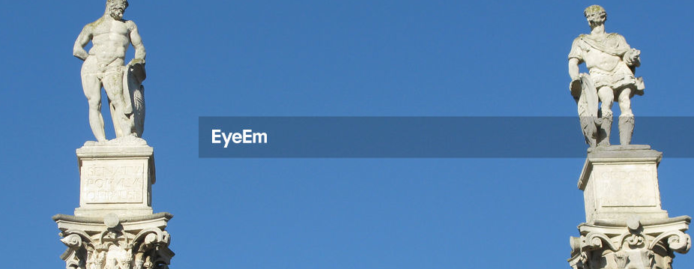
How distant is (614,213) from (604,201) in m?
0.33

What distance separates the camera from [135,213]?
26907 mm

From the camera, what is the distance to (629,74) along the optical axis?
2899 cm

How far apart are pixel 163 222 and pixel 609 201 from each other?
852 cm

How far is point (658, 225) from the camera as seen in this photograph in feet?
89.4

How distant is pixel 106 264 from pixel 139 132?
307 centimetres

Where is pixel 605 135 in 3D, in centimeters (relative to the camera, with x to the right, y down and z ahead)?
(513, 1, 2861)

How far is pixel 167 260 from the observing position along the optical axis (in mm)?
27173

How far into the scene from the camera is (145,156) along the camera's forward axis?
27550mm

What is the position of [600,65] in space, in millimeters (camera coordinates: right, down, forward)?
(5133, -1395, 29206)

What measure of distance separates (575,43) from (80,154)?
10302 millimetres

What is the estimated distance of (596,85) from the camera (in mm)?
28908

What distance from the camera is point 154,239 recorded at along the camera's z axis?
1045 inches

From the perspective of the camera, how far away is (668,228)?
2709 cm

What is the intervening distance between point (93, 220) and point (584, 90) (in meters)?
10.1

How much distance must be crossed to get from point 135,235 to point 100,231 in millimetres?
655

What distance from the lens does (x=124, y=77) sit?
2819 centimetres

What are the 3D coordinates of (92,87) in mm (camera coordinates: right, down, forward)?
(-4983, -925, 28236)
